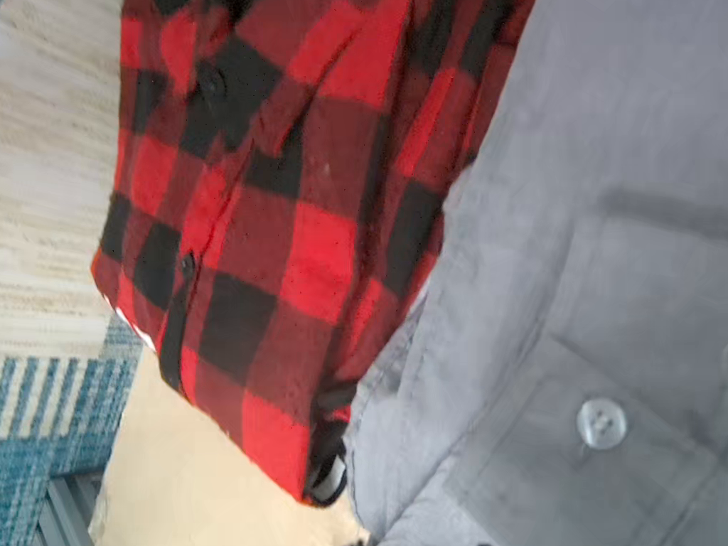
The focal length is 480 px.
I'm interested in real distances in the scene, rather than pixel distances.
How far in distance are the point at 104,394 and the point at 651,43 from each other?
0.468m

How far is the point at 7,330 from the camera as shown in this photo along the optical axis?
1.252 ft

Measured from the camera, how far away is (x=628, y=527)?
11.2 centimetres

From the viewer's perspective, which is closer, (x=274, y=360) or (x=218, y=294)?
(x=274, y=360)

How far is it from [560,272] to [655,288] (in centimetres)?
2.6

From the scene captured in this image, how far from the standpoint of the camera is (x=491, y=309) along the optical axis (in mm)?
146

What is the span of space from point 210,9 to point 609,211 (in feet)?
0.727

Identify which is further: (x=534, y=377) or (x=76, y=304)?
(x=76, y=304)

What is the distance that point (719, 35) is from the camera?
0.125 m

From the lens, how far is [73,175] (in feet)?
1.228

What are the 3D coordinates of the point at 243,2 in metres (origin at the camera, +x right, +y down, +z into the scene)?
(-0.058, -0.125, 0.256)

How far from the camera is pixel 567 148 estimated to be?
142mm

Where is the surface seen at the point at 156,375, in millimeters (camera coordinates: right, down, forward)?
(-138, 66, 337)

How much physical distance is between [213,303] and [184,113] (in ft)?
0.388

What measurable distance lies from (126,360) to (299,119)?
0.336 metres

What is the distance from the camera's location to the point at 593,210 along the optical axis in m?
0.134

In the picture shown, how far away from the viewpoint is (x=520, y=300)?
140mm

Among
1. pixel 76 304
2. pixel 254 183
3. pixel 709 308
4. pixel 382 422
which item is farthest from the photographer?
pixel 76 304

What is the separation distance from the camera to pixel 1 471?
0.411 m

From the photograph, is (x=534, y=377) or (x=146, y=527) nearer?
(x=534, y=377)

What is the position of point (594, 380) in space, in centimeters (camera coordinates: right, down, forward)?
(6.1, 2.7, 12.0)

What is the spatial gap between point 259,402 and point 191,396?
56 mm

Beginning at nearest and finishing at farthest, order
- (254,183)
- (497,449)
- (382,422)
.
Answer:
1. (497,449)
2. (382,422)
3. (254,183)
